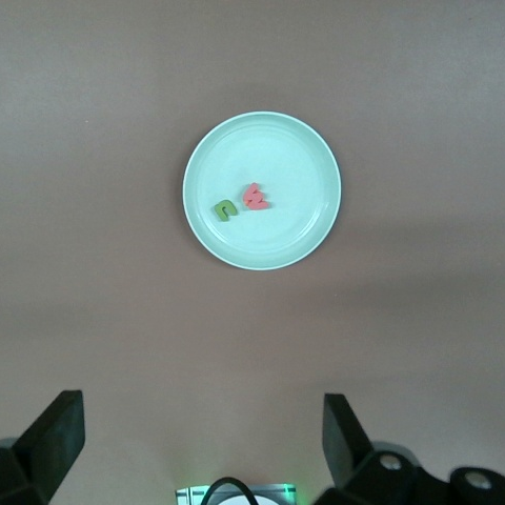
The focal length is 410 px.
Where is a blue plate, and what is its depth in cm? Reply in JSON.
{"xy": [269, 149], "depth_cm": 51.4}
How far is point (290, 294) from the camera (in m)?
0.57
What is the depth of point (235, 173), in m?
0.52
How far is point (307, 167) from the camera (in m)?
0.52
